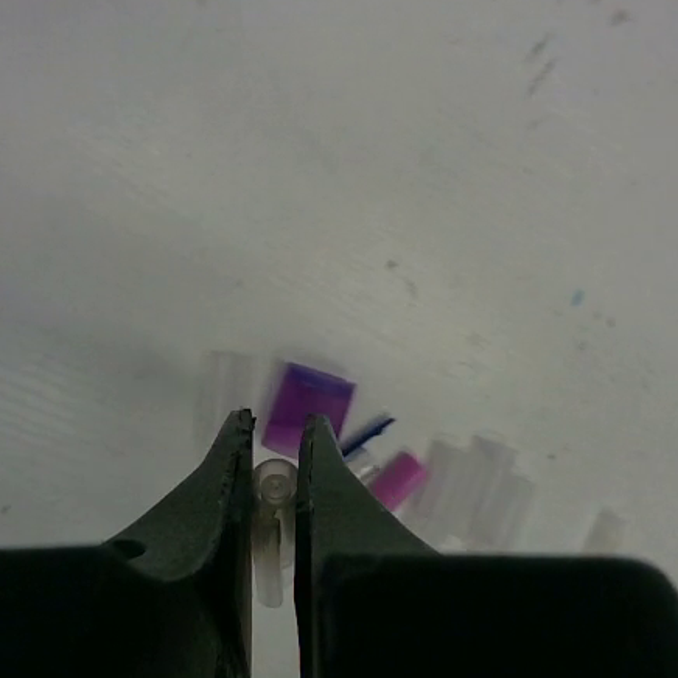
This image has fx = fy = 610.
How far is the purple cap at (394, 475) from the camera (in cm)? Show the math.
Physical size ≈ 1.4 cm
Edge pixels: (385, 466), (411, 493)
Apparent size = √((411 - 385)² + (493 - 466)²) = 37 px
Distance = focal length × physical size / apparent size = 610 × 1.4 / 37 = 23.1 cm
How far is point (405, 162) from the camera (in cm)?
22.1
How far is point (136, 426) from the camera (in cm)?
21.0
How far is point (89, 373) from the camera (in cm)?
20.6
